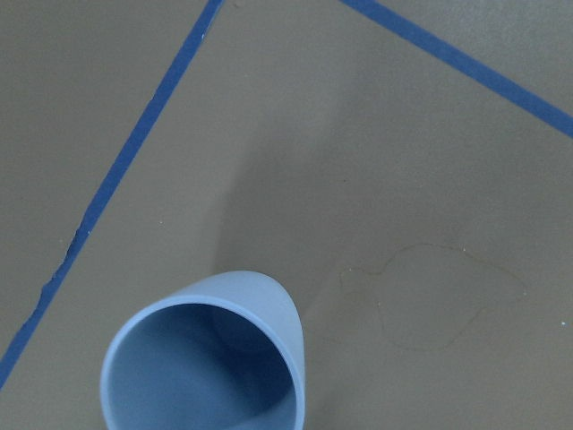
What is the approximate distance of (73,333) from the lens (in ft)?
0.898

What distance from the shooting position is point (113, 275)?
26.8 cm

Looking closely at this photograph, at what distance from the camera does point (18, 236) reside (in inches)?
10.74

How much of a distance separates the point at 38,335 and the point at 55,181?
0.342ft

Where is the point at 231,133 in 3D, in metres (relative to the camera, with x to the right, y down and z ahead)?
(-0.034, -0.050, 0.255)

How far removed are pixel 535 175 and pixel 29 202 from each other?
315mm

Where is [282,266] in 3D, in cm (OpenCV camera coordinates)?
(-0.3, 3.3, 25.8)

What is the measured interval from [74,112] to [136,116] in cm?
4.1

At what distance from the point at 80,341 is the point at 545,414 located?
0.975 feet

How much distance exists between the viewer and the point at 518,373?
24.9cm

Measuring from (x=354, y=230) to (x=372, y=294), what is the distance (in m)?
0.041

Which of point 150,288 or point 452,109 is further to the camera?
point 150,288

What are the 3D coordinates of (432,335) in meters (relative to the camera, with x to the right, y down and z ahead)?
(0.089, 0.074, 0.252)

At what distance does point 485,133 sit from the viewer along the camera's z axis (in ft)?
0.790

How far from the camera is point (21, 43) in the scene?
0.865 feet

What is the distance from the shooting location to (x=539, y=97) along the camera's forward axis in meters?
0.237

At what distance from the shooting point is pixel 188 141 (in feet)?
0.846

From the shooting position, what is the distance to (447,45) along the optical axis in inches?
9.43

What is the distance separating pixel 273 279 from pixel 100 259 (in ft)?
0.374
